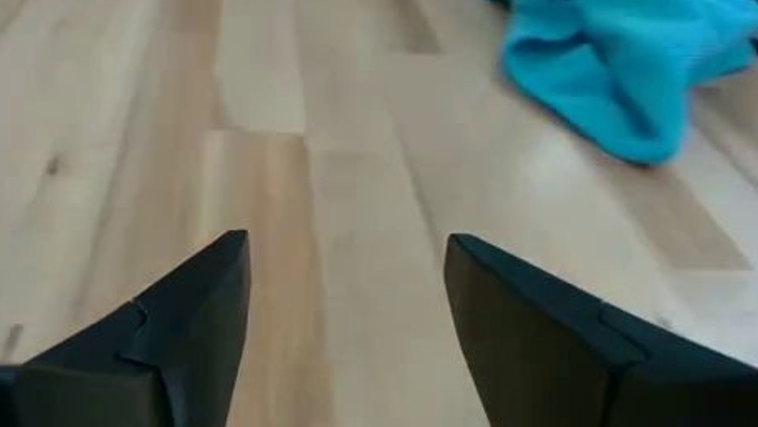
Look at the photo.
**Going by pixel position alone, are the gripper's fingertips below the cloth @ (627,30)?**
Yes.

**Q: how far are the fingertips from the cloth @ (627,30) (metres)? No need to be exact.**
It measures 0.26m.

